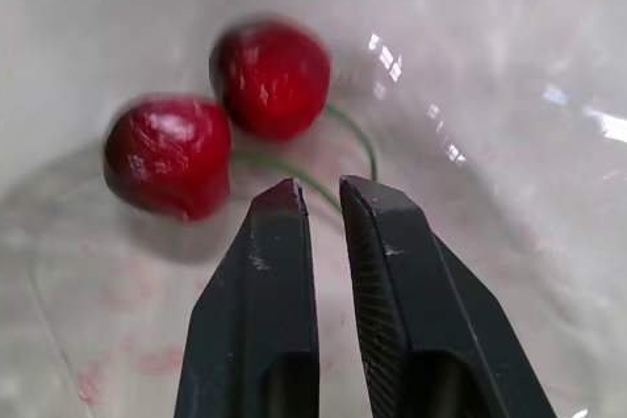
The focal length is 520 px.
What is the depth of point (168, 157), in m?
0.118
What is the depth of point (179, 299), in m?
0.135
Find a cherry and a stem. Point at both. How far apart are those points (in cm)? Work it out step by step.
Cherry: pixel (167, 146), depth ~ 11.8 cm
Stem: pixel (260, 159), depth ~ 14.5 cm
Gap in the image plane ~ 2.1 cm
Depth gap = 14.5 - 11.8 = 2.7 cm
Distance = sqrt(gap in the image plane**2 + depth gap**2) = sqrt(2.1**2 + 2.7**2) = 3.4 cm
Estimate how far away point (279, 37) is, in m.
0.129
